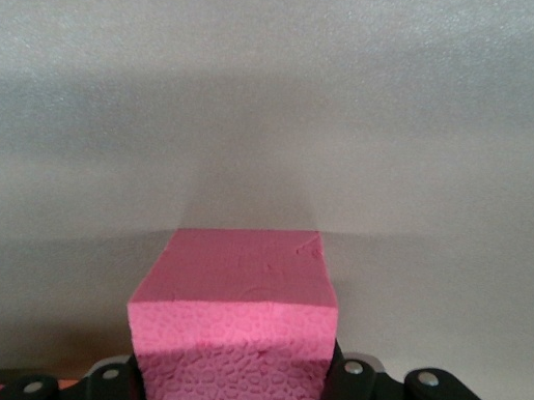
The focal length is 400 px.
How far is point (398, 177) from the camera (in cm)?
15.6
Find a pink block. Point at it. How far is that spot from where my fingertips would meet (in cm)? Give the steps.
Where the fingertips would meet: at (242, 331), depth ≈ 16.4 cm
Pink block: at (232, 313), depth ≈ 10.8 cm
Forward = object depth - fingertip depth = 10.8 - 16.4 = -5.6 cm
Right of the fingertips ≈ 0.1 cm
Down from the fingertips ≈ -2.5 cm
Straight-line distance = √(forward² + right² + down²) = √((-5.6)² + 0.1² + (-2.5)²) = 6.1 cm
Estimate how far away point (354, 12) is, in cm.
14.0
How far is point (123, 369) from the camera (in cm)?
11.5
